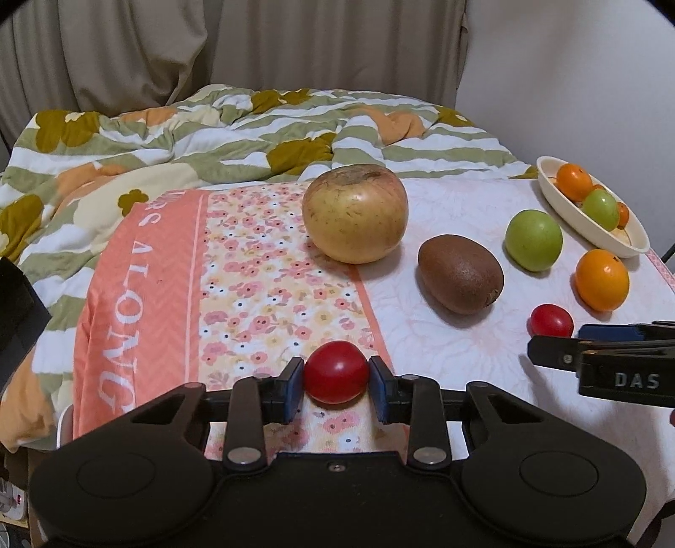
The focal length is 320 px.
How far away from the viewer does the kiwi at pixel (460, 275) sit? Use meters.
Somewhere near 0.179 m.
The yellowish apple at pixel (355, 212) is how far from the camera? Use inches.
The camera is 7.2 in from the yellowish apple at pixel (355, 212).
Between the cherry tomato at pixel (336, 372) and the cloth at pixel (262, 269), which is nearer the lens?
I'd say the cherry tomato.
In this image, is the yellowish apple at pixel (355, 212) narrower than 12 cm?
Yes.
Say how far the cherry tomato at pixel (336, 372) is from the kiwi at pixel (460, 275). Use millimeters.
96 mm or so.
